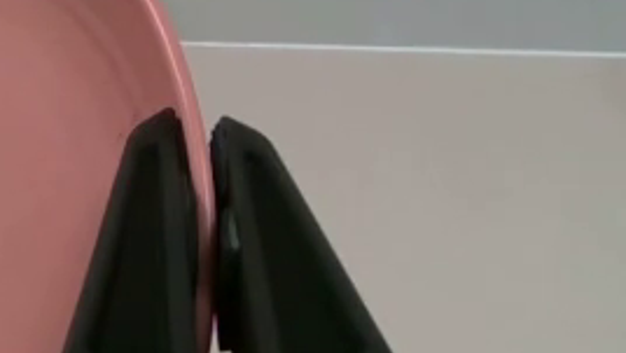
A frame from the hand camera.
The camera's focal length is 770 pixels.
### Which of these is closer to the viewer: point (155, 57) or point (545, 305)?
point (155, 57)

### I want to know how far point (545, 305) is from point (131, 241). Give it in centimetres.
around 41.2cm

### Can you tell how far point (283, 202) is from the camera (centimetres)?
around 10.3cm

### From the viewpoint of this shot, is point (195, 230) under 21cm away? True or false?
true

### Compute the depth difference, point (575, 312) minus point (143, 148). Give it in centimetres.
around 35.9cm

### Please tell me the depth of point (131, 241) as seen from the camera. Give it in centimetres.
around 9.2cm

